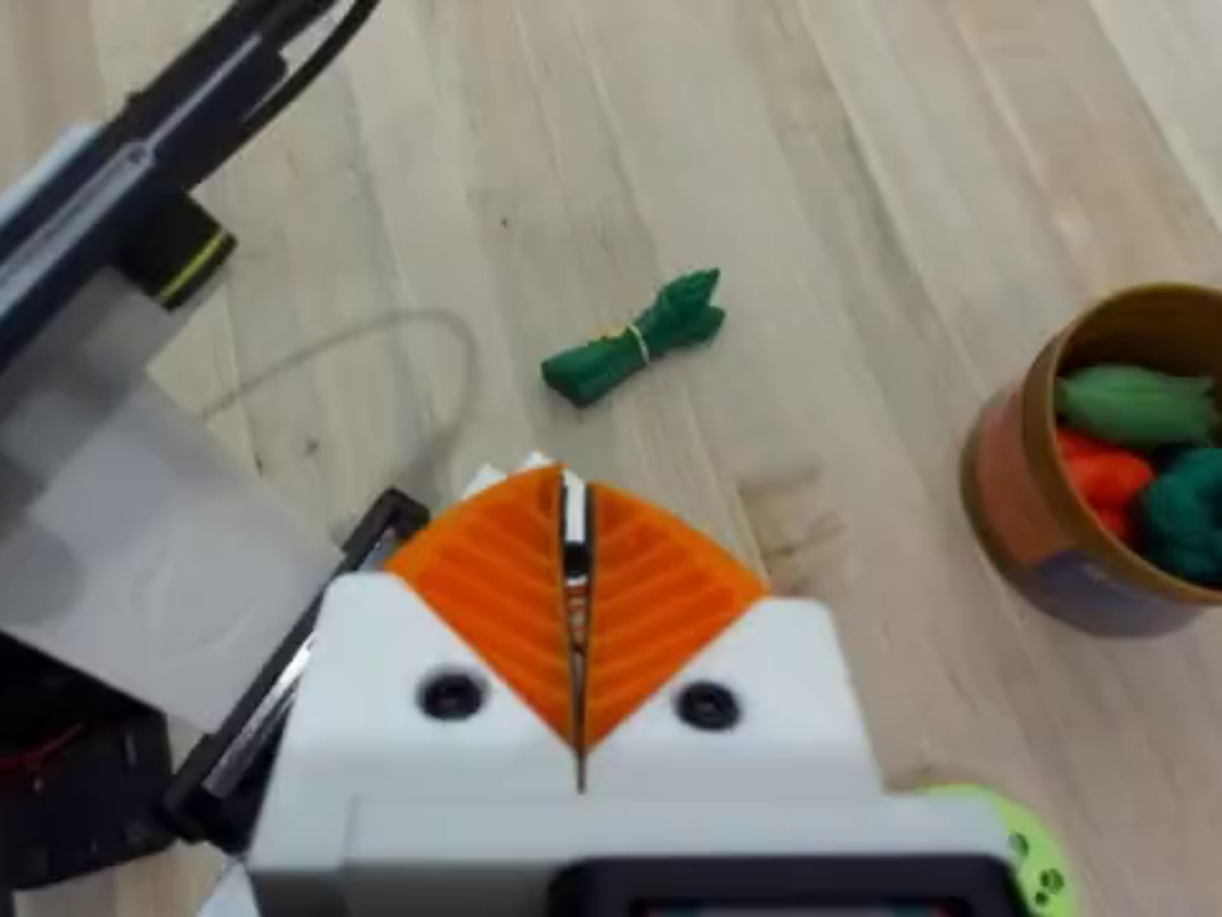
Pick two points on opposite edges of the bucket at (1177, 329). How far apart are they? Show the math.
True span: about 13.8 cm
Edge pixels: (1114, 296), (1205, 607)
Span in the image = sqrt((1205 - 1114)^2 + (607 - 296)^2) = 324 px
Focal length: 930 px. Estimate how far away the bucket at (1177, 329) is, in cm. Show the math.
Depth = focal length * true span / span in the image = 930 * 13.8 / 324 = 39.6 cm
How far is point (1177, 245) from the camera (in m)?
0.533
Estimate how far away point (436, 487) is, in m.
0.463
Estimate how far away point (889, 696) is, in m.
0.439
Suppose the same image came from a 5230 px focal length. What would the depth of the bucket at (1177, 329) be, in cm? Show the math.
Depth = focal length * true span / span in the image = 5230 * 13.8 / 324 = 222.8 cm
